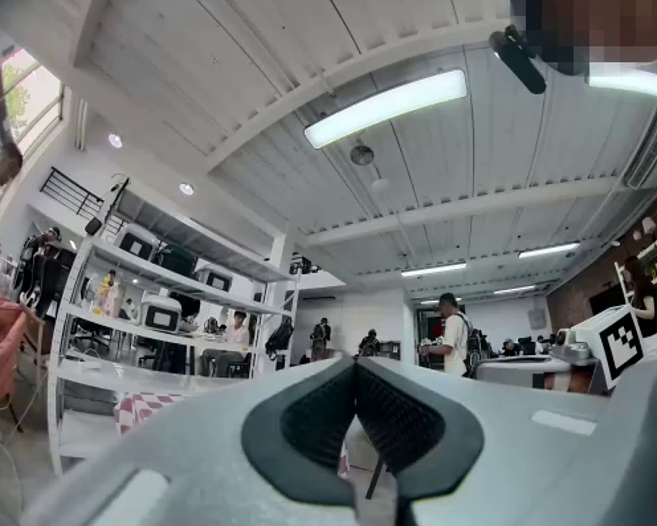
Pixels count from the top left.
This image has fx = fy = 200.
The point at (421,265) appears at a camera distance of 4176 millimetres.
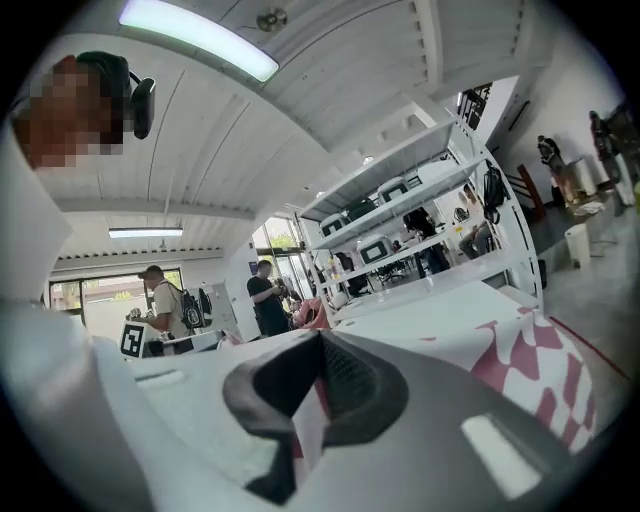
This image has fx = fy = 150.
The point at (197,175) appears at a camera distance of 1605 millimetres.
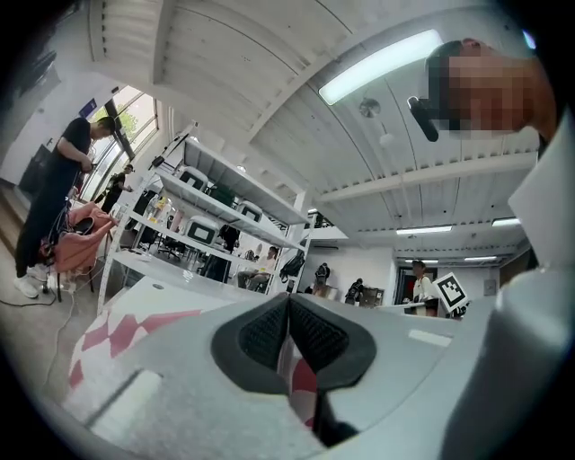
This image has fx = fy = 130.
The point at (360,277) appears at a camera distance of 4530 millimetres.
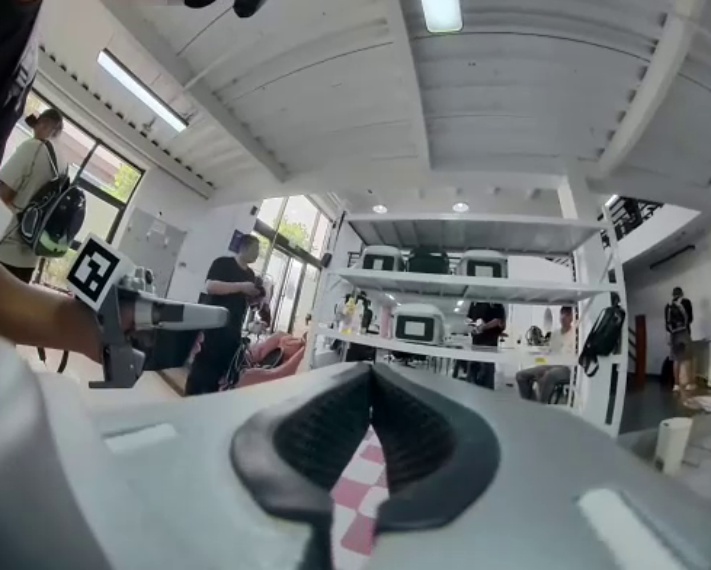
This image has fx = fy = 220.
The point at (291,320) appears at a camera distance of 6523 millimetres.
